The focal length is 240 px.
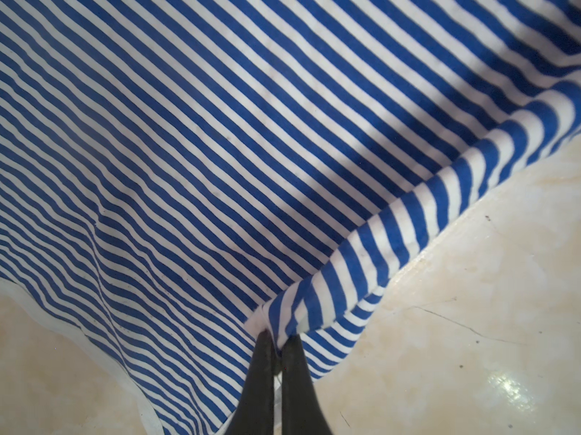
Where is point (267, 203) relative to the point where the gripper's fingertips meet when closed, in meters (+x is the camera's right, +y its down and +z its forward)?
(-0.006, -0.055, 0.040)

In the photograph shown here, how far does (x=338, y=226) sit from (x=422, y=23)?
9.2 centimetres

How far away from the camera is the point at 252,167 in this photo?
0.435 feet

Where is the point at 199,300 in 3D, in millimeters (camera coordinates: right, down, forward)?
(-60, 50, 156)

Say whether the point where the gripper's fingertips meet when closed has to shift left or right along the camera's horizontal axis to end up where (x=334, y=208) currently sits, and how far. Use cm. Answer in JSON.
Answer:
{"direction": "right", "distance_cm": 3.0}

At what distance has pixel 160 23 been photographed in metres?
0.119

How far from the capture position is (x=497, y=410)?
159 millimetres

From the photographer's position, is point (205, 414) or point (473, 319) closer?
point (473, 319)

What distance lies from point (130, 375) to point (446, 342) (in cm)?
22.2

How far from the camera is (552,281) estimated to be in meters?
0.138

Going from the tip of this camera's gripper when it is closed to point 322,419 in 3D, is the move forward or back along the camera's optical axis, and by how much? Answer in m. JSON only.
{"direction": "back", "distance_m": 0.036}

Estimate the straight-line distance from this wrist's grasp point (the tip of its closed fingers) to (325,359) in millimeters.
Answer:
75

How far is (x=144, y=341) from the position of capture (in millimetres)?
174

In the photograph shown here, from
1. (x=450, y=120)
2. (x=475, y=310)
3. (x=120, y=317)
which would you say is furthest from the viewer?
(x=120, y=317)

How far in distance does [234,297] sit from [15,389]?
9.26 inches

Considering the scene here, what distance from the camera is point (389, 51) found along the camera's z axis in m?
0.111

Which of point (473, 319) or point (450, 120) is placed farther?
point (473, 319)

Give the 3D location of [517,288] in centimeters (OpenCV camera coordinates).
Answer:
(12.0, 3.5, 14.0)

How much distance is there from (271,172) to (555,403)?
0.670 feet

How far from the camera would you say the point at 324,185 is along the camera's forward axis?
130 millimetres

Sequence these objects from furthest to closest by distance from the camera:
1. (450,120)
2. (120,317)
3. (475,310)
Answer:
(120,317), (475,310), (450,120)

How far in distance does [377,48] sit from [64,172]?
7.66 inches

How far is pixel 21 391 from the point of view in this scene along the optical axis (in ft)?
0.662

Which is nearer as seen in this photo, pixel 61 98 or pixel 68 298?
pixel 61 98

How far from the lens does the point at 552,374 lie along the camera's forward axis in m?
0.150

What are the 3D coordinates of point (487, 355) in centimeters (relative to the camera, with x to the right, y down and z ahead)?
(11.2, 7.4, 15.1)

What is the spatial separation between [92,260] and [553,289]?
0.278 metres
